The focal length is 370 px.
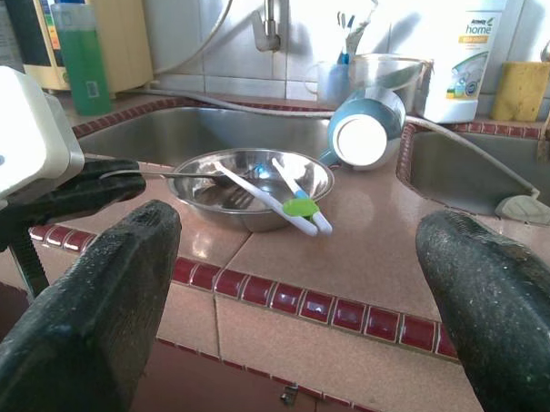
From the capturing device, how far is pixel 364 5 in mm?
565

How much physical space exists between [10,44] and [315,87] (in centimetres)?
65.6

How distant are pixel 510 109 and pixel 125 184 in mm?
624

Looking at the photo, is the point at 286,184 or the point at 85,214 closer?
the point at 85,214

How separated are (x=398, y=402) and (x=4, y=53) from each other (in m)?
0.952

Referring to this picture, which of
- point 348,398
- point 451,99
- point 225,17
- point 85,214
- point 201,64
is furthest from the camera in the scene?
point 201,64

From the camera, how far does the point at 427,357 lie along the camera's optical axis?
20.1cm

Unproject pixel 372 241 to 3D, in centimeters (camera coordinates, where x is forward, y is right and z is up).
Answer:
(28.2, 7.4, -2.7)

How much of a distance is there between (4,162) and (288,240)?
0.635 feet

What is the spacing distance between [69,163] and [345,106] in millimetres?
325

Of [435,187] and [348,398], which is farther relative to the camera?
[435,187]

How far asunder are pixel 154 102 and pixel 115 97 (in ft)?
0.245

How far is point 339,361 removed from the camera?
0.746 feet

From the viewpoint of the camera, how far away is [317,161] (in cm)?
35.0

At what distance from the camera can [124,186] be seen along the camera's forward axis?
0.662 feet

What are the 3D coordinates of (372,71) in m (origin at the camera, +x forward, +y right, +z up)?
(0.570, 0.151, 0.210)

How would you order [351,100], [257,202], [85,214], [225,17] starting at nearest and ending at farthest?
[85,214]
[257,202]
[351,100]
[225,17]

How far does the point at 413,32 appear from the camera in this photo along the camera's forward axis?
2.049 feet

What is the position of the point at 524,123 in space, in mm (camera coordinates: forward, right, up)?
(590, 398, 132)

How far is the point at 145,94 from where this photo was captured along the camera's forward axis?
0.763 metres

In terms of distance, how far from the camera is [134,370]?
0.068 m

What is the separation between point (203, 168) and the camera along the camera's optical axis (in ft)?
1.175

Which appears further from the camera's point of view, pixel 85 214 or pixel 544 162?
pixel 544 162
